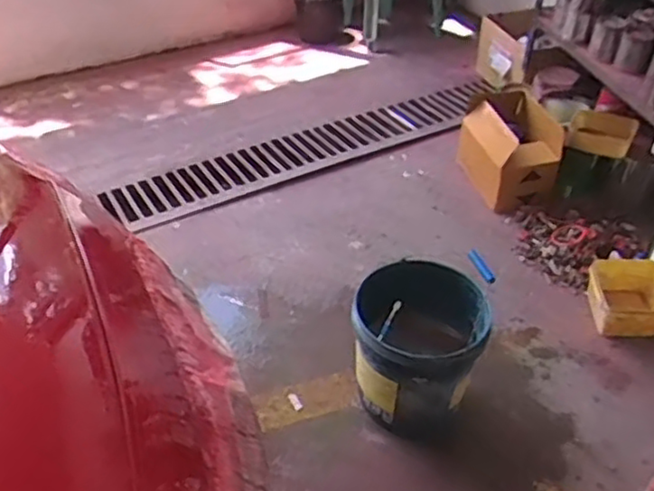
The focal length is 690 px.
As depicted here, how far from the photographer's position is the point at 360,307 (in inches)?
63.78

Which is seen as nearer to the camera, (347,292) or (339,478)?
(339,478)

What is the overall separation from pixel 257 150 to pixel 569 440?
5.177 feet

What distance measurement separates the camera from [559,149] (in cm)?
238.3

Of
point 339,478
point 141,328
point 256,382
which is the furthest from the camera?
point 256,382

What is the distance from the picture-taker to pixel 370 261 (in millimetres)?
2174

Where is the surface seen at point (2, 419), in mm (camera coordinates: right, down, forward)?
(-313, 167, 664)

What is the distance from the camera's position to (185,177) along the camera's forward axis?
8.302 feet

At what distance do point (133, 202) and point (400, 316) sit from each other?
46.62 inches

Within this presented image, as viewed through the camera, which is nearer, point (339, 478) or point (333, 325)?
point (339, 478)

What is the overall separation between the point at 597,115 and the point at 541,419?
1176mm

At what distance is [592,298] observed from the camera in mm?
2013

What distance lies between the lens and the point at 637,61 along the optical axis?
2.398 m

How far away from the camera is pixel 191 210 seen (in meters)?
2.381

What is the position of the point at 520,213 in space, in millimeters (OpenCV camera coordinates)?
(659, -109, 2343)

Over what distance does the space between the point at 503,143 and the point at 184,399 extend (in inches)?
71.06

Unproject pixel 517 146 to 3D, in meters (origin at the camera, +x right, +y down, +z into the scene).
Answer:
(0.646, -0.336, 2.341)

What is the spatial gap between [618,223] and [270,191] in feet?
3.947

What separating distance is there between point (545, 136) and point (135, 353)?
6.325ft

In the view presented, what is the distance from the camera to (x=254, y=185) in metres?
2.472

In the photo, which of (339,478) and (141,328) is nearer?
(141,328)

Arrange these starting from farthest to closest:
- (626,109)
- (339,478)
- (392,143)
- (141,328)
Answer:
(392,143)
(626,109)
(339,478)
(141,328)

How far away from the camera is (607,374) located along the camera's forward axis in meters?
1.857
